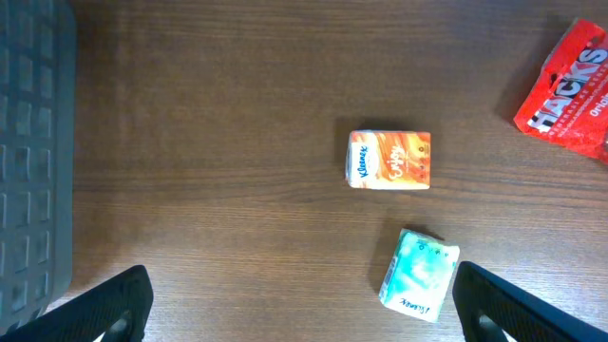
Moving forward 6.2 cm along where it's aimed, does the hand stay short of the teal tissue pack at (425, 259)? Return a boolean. True
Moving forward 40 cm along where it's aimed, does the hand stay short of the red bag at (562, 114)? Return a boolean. False
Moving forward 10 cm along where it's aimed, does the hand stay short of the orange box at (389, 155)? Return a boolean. True
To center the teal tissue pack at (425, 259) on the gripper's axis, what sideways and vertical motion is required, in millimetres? Right 112 mm / down 127 mm
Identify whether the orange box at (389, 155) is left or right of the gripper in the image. Right
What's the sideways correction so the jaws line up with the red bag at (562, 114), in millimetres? Right 246 mm
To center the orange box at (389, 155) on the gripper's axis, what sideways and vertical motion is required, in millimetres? Right 81 mm / down 42 mm
